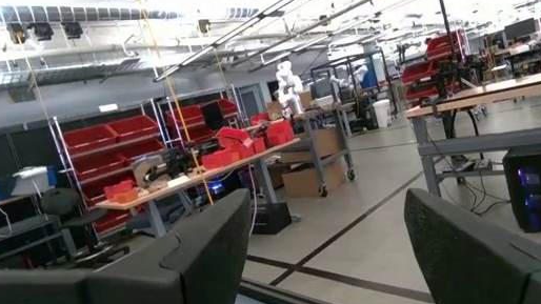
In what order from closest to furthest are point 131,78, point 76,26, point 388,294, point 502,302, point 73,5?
point 502,302, point 388,294, point 73,5, point 76,26, point 131,78

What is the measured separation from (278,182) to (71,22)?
9.657 feet

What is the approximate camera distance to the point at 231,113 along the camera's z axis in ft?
12.62

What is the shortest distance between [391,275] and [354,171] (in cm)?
220.2

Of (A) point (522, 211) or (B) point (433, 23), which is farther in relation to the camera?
(B) point (433, 23)

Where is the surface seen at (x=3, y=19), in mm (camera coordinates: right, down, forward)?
(-2497, -1247, 3318)

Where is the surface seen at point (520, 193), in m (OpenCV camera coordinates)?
(1.498, 0.248, 1.918)

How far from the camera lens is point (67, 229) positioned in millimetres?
3540

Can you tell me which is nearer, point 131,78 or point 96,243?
point 96,243

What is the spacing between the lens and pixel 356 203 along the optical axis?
3.08 metres

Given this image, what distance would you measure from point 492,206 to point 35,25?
4.62 meters

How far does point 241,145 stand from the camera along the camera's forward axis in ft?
9.23

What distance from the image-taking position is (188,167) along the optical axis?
275.3 cm

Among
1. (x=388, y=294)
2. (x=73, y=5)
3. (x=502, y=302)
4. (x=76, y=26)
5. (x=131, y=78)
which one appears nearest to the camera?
(x=502, y=302)

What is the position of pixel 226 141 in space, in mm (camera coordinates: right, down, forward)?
(-363, -90, 2912)

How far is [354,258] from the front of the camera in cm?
219.3

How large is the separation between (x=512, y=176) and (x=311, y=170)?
1.87 metres

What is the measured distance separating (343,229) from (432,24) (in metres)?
3.40

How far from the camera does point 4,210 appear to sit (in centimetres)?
345.3

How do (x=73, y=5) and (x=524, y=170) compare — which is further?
(x=73, y=5)

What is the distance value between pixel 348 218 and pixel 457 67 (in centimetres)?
146.7

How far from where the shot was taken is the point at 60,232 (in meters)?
3.51

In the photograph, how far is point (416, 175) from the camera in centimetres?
337.8
